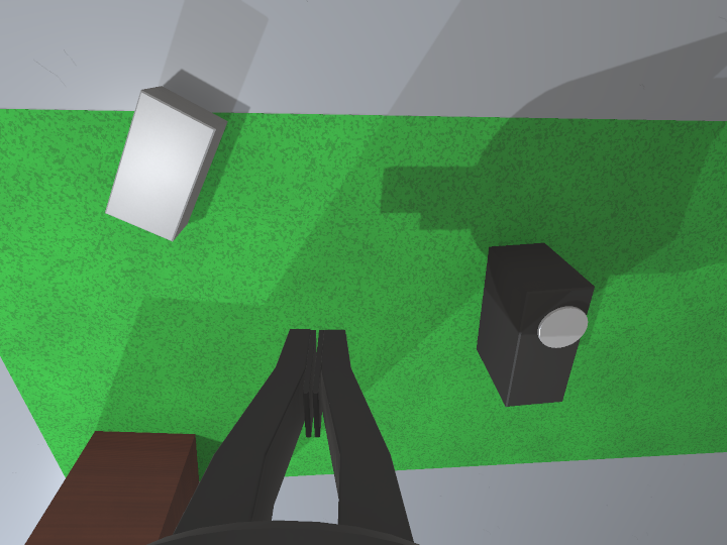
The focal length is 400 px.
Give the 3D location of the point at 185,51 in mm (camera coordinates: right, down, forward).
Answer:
(-81, -101, 181)

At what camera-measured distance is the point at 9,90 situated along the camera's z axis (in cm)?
18.3

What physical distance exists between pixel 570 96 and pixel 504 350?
0.460 ft

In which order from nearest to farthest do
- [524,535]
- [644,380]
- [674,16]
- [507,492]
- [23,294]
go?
[674,16] → [23,294] → [644,380] → [507,492] → [524,535]

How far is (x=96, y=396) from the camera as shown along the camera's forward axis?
27.4 centimetres

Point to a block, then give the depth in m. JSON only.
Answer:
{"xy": [164, 162], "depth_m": 0.179}

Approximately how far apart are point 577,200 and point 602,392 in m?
0.171

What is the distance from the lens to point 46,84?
0.183 meters

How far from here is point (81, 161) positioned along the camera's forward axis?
0.200 metres

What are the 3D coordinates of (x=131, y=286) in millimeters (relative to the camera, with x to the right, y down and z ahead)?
(-138, 8, 235)

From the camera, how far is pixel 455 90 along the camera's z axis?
0.197m

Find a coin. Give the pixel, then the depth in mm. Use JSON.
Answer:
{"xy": [562, 327], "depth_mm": 203}

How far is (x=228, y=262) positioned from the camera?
233 millimetres

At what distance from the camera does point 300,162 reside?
0.684ft

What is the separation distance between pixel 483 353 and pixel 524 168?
12.2 centimetres

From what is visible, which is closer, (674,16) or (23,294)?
(674,16)

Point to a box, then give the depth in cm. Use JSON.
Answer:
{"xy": [518, 318], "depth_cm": 20.6}

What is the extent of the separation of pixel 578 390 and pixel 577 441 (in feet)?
0.208

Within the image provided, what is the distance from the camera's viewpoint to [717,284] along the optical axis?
0.882 feet
